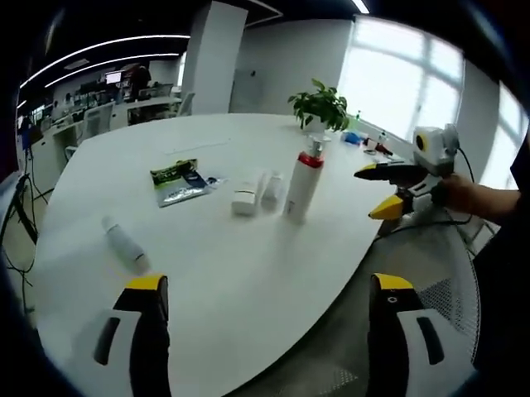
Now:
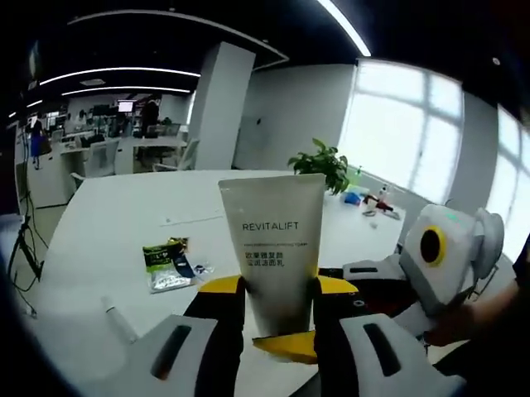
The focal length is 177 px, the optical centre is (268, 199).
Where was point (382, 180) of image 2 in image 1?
[380, 129]
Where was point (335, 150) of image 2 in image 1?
[334, 91]
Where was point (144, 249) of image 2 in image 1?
[152, 172]
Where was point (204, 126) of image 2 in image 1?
[197, 83]
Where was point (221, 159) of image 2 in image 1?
[217, 109]
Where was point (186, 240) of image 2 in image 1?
[195, 160]
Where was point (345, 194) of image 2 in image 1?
[346, 134]
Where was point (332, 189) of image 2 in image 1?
[333, 127]
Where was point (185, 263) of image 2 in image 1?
[197, 176]
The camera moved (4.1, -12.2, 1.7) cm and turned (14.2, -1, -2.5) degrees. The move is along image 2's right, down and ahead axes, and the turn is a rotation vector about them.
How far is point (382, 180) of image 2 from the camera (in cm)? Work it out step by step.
Same point in image 1: (380, 129)
Lens distortion: too large to triangulate
Depth ≈ 201.3 cm
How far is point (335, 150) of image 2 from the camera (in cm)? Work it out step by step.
Same point in image 1: (334, 91)
Lens distortion: too large to triangulate
Depth ≈ 105.0 cm
